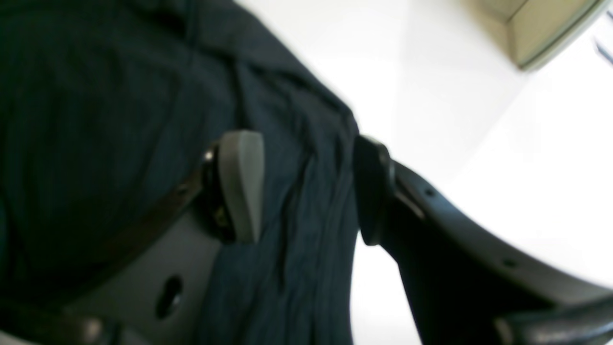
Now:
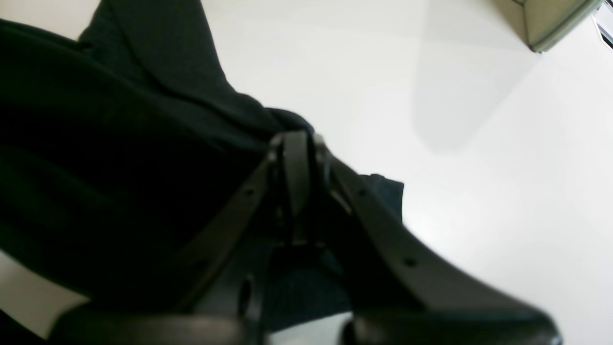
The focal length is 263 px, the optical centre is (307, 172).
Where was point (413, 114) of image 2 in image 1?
[396, 149]
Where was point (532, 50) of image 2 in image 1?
[522, 69]
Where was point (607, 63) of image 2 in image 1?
[599, 81]
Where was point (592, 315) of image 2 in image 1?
out of view
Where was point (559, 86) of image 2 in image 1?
[552, 107]
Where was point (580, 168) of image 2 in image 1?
[582, 200]
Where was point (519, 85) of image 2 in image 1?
[511, 109]
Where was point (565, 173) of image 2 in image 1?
[567, 207]
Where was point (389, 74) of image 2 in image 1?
[368, 103]
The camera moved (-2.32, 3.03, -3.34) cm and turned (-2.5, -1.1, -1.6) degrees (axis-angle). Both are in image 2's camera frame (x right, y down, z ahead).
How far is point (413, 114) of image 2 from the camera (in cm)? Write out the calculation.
Match in image 1: (396, 149)
Lens distortion: small
With the camera's turn undone = (396, 149) rotated by (2.5, 1.1, 1.6) degrees = (403, 140)
Parallax in y = 140 - 114 = 26 px
Pixels from centre = 140 - 172 = -32 px
Depth = (focal length · move down - pixels from centre · move ahead) / parallax = (263 · 3.03 - (-32) · (-3.34)) / 26 = (796.89 - 106.88) / 26 = 690.01 / 26 = 26.5 cm
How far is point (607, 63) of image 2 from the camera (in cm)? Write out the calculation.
Match in image 1: (599, 81)
Lens distortion: too large to triangulate
Depth by eye ≈ 40.9 cm
